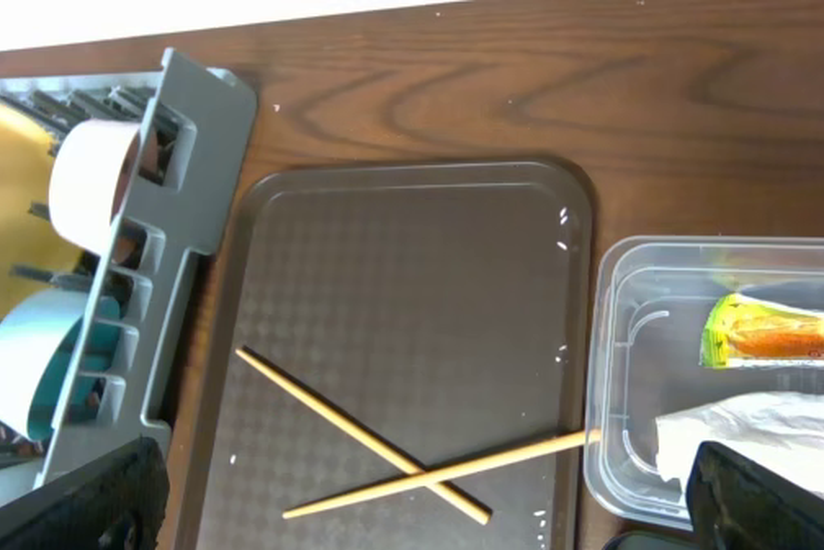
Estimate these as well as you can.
<question>fingertips to the dish rack located at (190, 100), full move in tool frame pls
[centimeters] No need to be exact.</question>
<answer>19 left / 3 up / 38 forward</answer>
